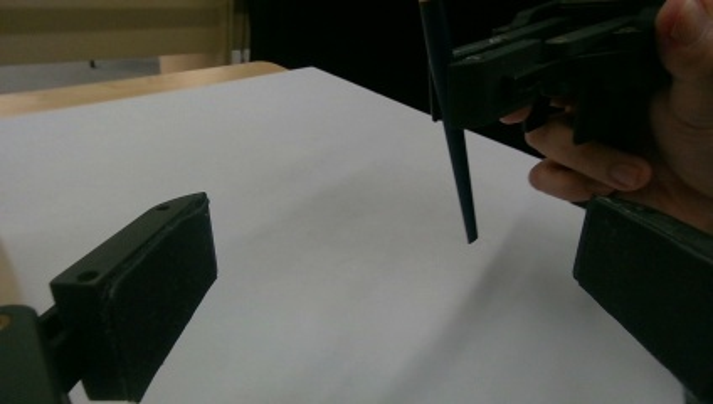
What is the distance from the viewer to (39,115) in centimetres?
31.5

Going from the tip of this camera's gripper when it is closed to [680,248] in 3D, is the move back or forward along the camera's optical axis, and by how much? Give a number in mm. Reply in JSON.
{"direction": "back", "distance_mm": 44}

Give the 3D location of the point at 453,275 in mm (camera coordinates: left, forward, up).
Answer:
(-67, 253, -51)

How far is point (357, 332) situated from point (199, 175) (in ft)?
0.586

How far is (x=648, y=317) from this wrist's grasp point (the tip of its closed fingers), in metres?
0.066

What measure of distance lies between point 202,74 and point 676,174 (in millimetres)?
530

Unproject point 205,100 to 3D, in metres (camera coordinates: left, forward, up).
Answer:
(0.167, 0.404, 0.113)

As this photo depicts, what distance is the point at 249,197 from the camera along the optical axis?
0.914 feet

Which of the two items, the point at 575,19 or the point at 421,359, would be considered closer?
the point at 575,19

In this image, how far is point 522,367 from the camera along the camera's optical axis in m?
0.202

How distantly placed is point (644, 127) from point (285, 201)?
0.743 feet

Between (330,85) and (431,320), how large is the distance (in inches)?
15.63

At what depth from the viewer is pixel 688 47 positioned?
131 millimetres

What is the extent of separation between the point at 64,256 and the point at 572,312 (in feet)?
1.033

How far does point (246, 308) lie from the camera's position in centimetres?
19.8

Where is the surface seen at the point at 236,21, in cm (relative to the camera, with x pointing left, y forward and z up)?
(57.2, 172.4, 86.0)

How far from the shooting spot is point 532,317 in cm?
23.5

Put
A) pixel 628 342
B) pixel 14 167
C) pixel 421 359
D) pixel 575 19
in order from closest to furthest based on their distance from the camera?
pixel 575 19, pixel 421 359, pixel 628 342, pixel 14 167

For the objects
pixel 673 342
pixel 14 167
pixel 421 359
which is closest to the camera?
pixel 673 342

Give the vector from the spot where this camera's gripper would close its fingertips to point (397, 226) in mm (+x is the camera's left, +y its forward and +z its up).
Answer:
(-22, 175, -17)

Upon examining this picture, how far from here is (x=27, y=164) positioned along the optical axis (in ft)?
0.850

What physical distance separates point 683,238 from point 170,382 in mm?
185

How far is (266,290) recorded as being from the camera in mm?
211

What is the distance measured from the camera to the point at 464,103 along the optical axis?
128 millimetres

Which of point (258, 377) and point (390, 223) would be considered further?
point (390, 223)

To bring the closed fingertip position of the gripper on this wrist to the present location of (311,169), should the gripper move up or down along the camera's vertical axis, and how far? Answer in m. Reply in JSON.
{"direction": "up", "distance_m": 0.032}

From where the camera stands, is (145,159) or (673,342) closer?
(673,342)
